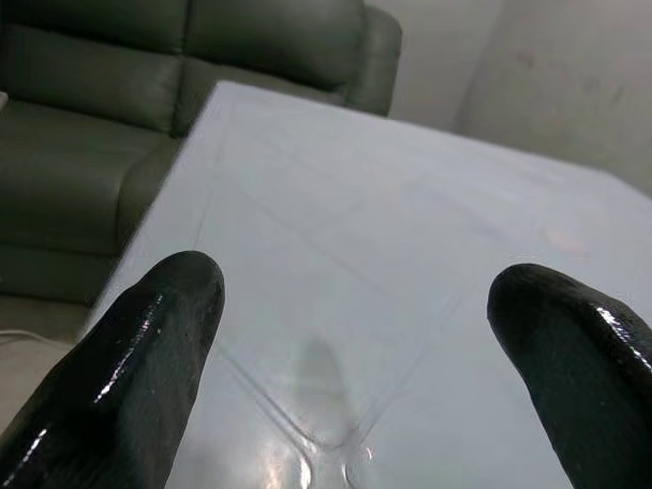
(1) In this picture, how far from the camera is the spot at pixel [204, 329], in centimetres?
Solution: 9.1
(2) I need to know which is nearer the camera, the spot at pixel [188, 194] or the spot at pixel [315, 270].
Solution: spot at pixel [315, 270]
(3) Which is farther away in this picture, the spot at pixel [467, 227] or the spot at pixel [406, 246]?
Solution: spot at pixel [467, 227]
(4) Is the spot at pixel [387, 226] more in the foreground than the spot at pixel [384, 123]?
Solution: yep
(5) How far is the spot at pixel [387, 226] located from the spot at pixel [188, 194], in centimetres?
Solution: 15.3
